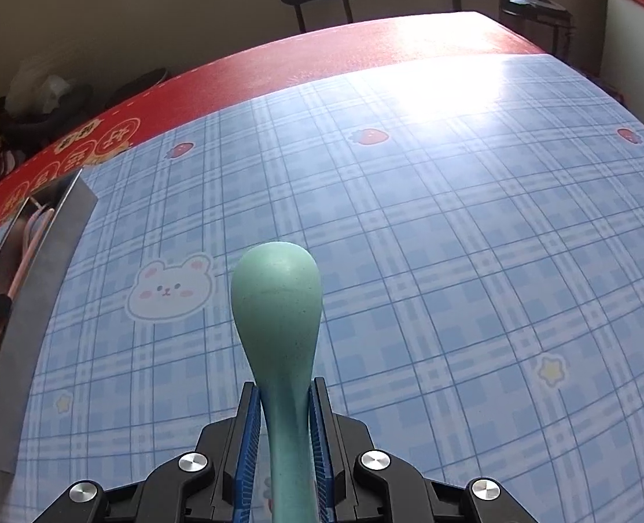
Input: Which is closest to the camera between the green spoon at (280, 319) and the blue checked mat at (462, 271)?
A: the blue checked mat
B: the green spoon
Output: B
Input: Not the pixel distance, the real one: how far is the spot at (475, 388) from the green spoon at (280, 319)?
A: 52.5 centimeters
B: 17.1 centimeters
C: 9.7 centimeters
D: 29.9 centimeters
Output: C
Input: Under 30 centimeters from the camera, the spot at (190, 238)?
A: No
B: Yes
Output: B
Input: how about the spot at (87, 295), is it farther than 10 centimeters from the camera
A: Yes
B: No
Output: A
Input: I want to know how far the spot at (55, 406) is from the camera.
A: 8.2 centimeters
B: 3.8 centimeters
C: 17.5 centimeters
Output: C
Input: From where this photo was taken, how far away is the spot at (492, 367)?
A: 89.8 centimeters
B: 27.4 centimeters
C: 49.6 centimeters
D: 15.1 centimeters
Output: D
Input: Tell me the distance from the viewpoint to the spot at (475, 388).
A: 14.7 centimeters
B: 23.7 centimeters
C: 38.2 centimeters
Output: A
